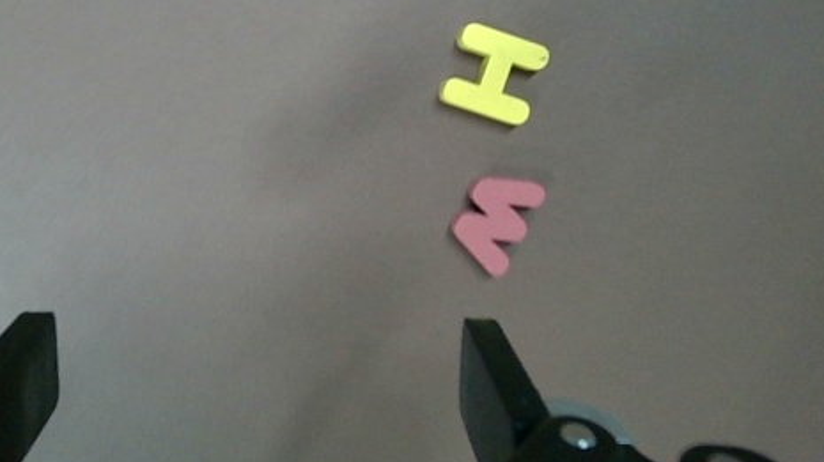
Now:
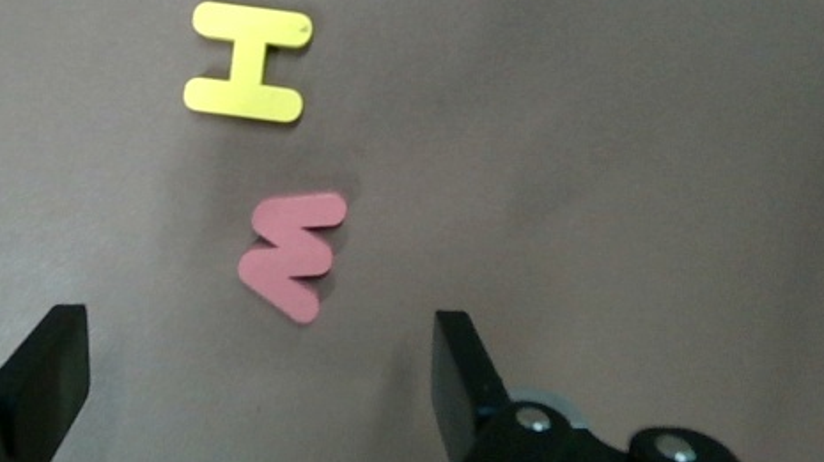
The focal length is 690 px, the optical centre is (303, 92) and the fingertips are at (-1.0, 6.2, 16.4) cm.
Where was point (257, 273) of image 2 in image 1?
[468, 232]
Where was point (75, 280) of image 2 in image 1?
[306, 228]
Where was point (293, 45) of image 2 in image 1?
[532, 68]
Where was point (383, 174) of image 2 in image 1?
[576, 174]
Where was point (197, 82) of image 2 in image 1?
[455, 82]
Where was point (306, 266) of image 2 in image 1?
[506, 233]
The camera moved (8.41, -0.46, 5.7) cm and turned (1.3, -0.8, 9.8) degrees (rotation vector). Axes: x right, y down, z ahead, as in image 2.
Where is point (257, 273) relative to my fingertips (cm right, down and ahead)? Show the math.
Same point in image 1: (468, 232)
Lens distortion: small
With the camera's turn undone = (468, 232) rotated by (-1.3, 0.8, -9.8) degrees = (502, 218)
Parallax in x = 502 − 257 = 245 px
Pixels from centre = 502 − 303 = 199 px
Depth = (focal length × move right − pixels from centre × move ahead) ÷ parallax = (690 × 8.41 − 199 × 5.7) ÷ 245 = (5802.9 − 1134.3) ÷ 245 = 4668.6 ÷ 245 = 19.1 cm
Right of the camera = (x − centre x) × depth ÷ focal length = (257 − 303) × 19.1 ÷ 690 = -1.3 cm
Down from the camera = (y − centre y) × depth ÷ focal length = (273 − 92) × 19.1 ÷ 690 = 5.0 cm
From the fingertips = (right, down, depth) − fingertips = (-1.3, 5.0, 19.1) − (-1.0, 6.2, 16.4) = (-0.3, -1.2, 2.7) cm
Between the fingers? no
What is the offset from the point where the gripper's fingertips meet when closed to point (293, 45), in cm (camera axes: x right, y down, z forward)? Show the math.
Same point in image 1: (532, 68)
Lens distortion: small
With the camera's turn undone = (532, 68) rotated by (-1.3, 0.8, -9.8) degrees = (536, 44)
Parallax in x = 536 − 293 = 243 px
Pixels from centre = 536 − 303 = 233 px
Depth = (focal length × move right − pixels from centre × move ahead) ÷ parallax = (690 × 8.41 − 233 × 5.7) ÷ 243 = (5802.9 − 1328.1) ÷ 243 = 4474.8 ÷ 243 = 18.4 cm
Right of the camera = (x − centre x) × depth ÷ focal length = (293 − 303) × 18.4 ÷ 690 = -0.3 cm
Down from the camera = (y − centre y) × depth ÷ focal length = (45 − 92) × 18.4 ÷ 690 = -1.3 cm
From the fingertips = (right, down, depth) − fingertips = (-0.3, -1.3, 18.4) − (-1.0, 6.2, 16.4) = (0.7, -7.5, 2.0) cm
Between the fingers? no
